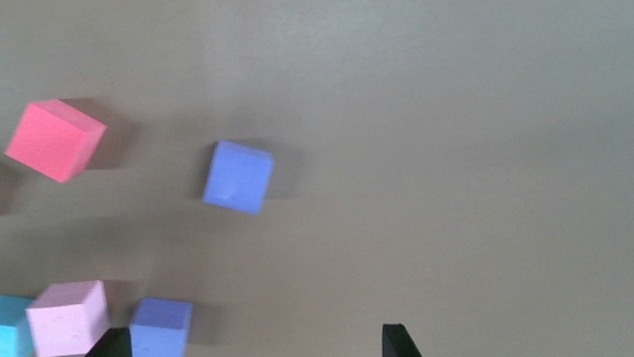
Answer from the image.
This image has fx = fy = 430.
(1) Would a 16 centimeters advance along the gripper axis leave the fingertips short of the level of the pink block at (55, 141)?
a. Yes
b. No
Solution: a.
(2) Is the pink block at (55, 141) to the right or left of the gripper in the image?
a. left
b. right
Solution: a.
